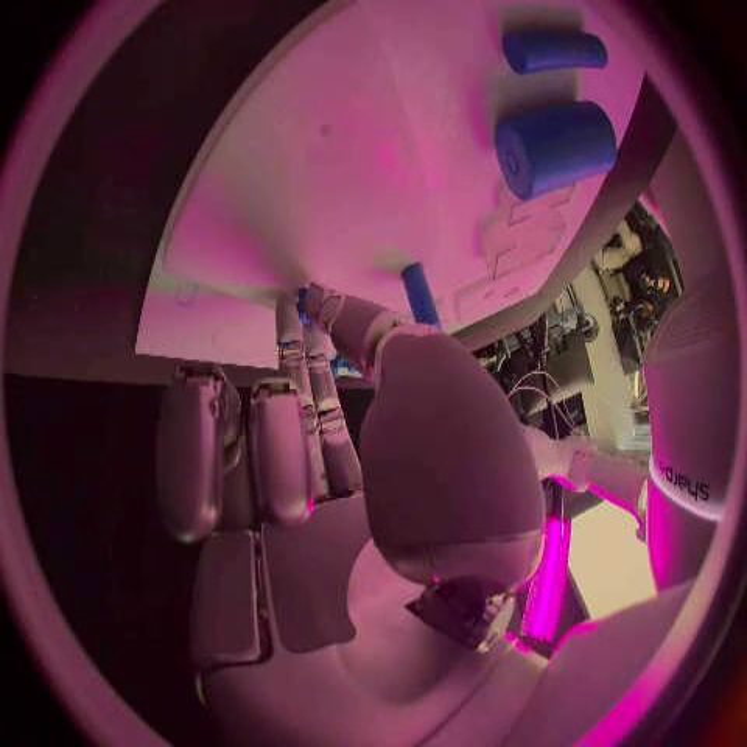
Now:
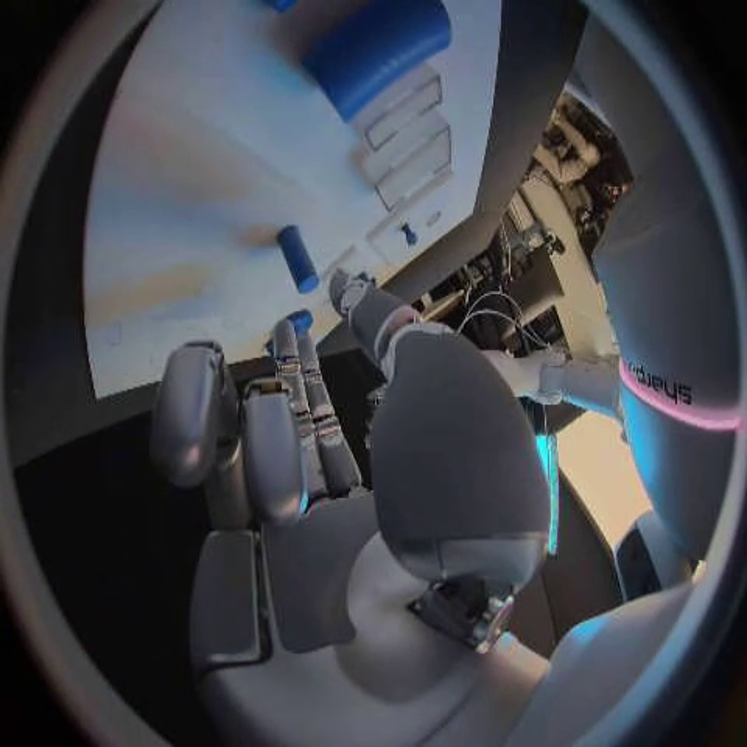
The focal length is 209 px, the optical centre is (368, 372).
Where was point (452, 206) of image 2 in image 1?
[527, 283]
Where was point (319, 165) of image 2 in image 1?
[462, 218]
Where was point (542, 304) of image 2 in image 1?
[571, 387]
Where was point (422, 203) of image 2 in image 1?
[510, 276]
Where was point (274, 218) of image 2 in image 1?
[405, 248]
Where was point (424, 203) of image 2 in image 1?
[511, 277]
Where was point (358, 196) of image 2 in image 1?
[472, 256]
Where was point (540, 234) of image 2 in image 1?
[577, 316]
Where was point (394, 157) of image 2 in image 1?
[519, 237]
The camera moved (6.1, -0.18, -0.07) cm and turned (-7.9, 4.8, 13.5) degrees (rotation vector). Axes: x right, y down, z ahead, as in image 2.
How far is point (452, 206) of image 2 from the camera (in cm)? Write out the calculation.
Match in image 1: (527, 283)
Lens distortion: too large to triangulate
Depth: about 24.0 cm
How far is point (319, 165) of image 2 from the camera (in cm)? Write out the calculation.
Match in image 1: (462, 218)
Lens distortion: too large to triangulate
Depth: about 10.7 cm
